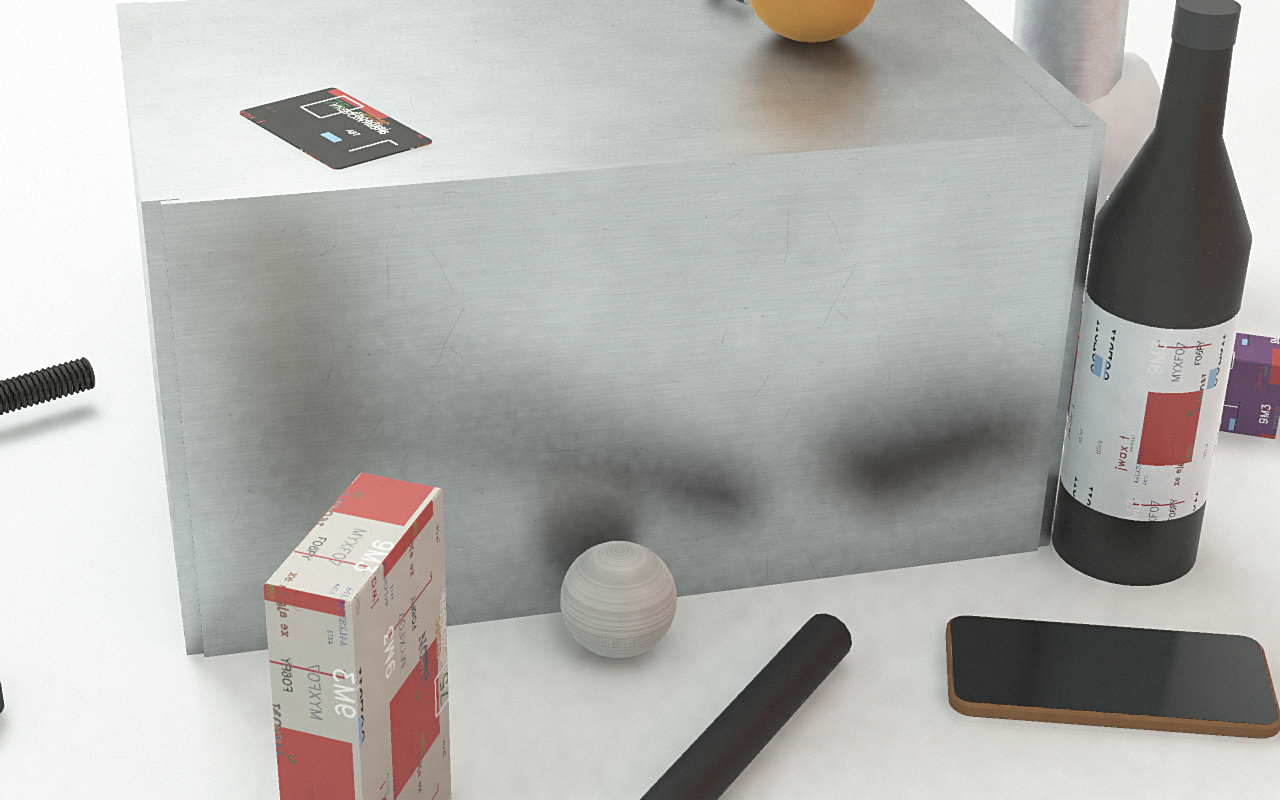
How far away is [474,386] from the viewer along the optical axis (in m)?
1.013

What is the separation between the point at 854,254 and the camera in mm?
1030

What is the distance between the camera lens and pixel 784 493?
1088mm

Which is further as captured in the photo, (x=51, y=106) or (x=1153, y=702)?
(x=51, y=106)

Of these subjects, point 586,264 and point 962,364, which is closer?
point 586,264

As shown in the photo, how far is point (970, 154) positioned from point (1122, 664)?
0.845ft

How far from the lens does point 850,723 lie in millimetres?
1015

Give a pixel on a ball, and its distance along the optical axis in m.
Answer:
(618, 599), 1.021 m

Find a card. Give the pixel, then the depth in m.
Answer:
(335, 128), 1.007 m

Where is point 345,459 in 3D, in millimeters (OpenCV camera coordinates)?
(-138, 28, 1015)

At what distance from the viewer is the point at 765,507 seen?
1.089m

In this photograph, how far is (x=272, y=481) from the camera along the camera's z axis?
1.011 meters

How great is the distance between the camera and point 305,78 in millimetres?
1064

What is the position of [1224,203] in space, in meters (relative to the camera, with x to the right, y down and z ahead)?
(0.279, -0.094, 1.031)

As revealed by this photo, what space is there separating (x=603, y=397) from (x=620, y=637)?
0.376ft

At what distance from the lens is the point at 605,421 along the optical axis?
1041mm

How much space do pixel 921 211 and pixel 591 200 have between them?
0.534 ft

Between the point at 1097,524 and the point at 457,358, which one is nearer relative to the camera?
the point at 457,358

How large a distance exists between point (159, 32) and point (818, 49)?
1.118 ft
